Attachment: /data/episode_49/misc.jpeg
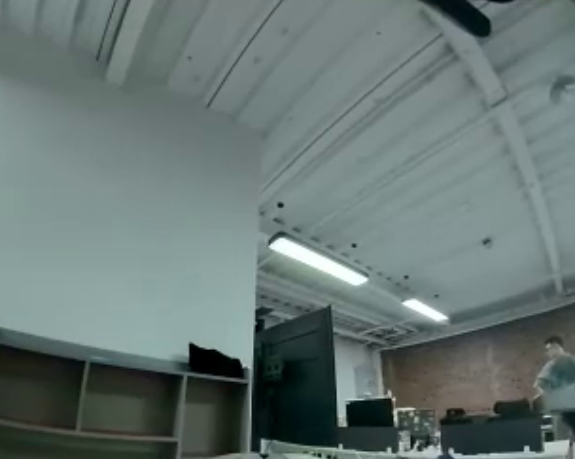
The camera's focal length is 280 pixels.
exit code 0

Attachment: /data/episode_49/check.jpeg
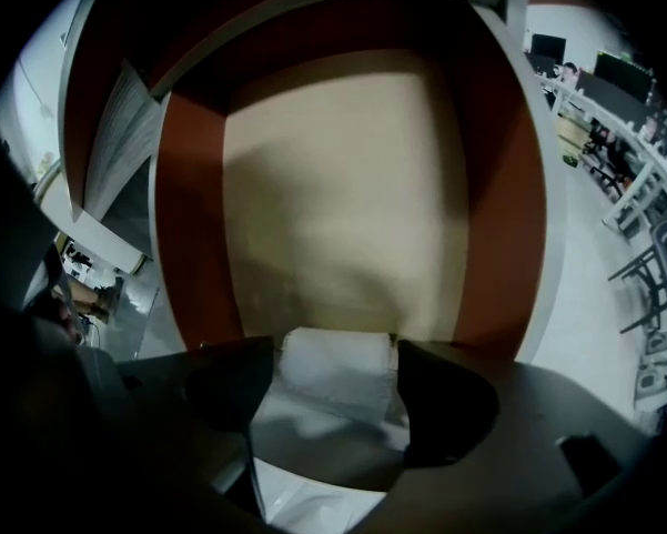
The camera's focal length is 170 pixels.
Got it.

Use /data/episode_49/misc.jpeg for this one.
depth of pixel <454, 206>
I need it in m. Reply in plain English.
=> The depth of pixel <454, 206> is 2.628 meters.
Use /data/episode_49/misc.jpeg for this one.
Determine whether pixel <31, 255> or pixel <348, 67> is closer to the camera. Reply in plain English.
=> From the camera's viewpoint, the closer of pixel <31, 255> and pixel <348, 67> is pixel <31, 255>.
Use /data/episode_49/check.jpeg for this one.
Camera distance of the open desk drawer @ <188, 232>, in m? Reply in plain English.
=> The distance between the lens and the open desk drawer @ <188, 232> is 0.091 meters.
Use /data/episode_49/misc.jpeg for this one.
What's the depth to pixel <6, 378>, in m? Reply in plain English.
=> Pixel <6, 378> is at a depth of 0.524 meters.
